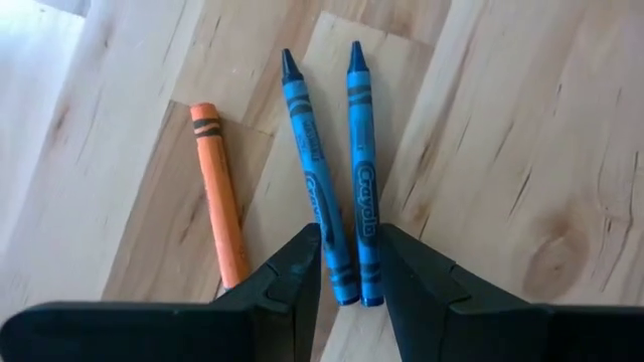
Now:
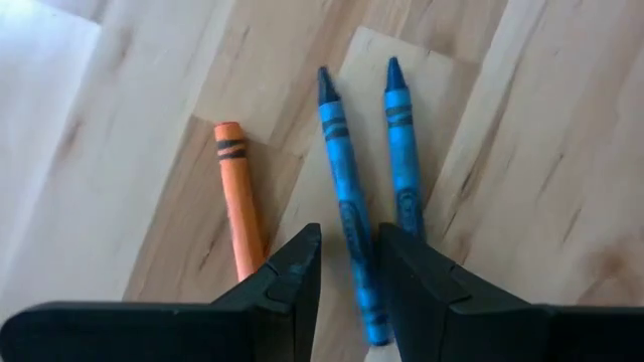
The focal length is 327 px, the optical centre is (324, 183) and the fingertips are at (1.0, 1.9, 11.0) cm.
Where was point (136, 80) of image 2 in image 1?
[118, 68]
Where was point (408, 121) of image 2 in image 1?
[367, 100]
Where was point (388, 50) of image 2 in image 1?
[350, 34]
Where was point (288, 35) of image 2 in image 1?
[257, 22]
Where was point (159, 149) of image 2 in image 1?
[141, 131]
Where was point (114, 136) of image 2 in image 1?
[99, 121]
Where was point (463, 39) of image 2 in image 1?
[418, 21]
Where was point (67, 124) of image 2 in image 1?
[56, 111]
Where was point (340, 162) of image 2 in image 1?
[303, 136]
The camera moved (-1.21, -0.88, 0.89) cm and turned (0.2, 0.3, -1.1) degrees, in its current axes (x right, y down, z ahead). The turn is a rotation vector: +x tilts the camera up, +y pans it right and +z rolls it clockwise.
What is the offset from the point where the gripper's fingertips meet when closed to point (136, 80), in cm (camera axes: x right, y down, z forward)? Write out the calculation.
Match in image 1: (118, 68)
Lens distortion: small
Corrected for the turn = (118, 68) rotated by (-0.2, -0.3, 1.1) degrees = (118, 65)
Disparity in x = 118 - 136 = -18 px
Pixels from centre = 118 - 324 = -206 px
Depth = (focal length * move right - pixels from centre * move ahead) / disparity = (327 * (-1.21) - (-206) * 0.89) / (-18) = (-395.67 - (-183.34)) / (-18) = -212.33 / (-18) = 11.8 cm
Right of the camera = (x - centre x) * depth / focal length = (136 - 324) * 11.8 / 327 = -6.8 cm
Down from the camera = (y - centre y) * depth / focal length = (80 - 183) * 11.8 / 327 = -3.7 cm
Offset = (right, down, depth) - fingertips = (-6.8, -3.7, 11.8) - (1.0, 1.9, 11.0) = (-7.8, -5.6, 0.8) cm
Is that point where the fingertips would close? no
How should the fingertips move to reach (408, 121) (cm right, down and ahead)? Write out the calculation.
Match in image 1: (367, 100)
Lens distortion: small
Corrected for the turn = (367, 100) rotated by (-0.2, -0.3, 1.1) degrees = (367, 102)
Disparity in x = 367 - 408 = -41 px
Pixels from centre = 367 - 324 = 43 px
Depth = (focal length * move right - pixels from centre * move ahead) / disparity = (327 * (-1.21) - 43 * 0.89) / (-41) = (-395.67 - 38.27) / (-41) = -433.94 / (-41) = 10.6 cm
Right of the camera = (x - centre x) * depth / focal length = (408 - 324) * 10.6 / 327 = 2.7 cm
Down from the camera = (y - centre y) * depth / focal length = (121 - 183) * 10.6 / 327 = -2.0 cm
Offset = (right, down, depth) - fingertips = (2.7, -2.0, 10.6) - (1.0, 1.9, 11.0) = (1.7, -3.9, -0.4) cm
Is that point where the fingertips would close? no
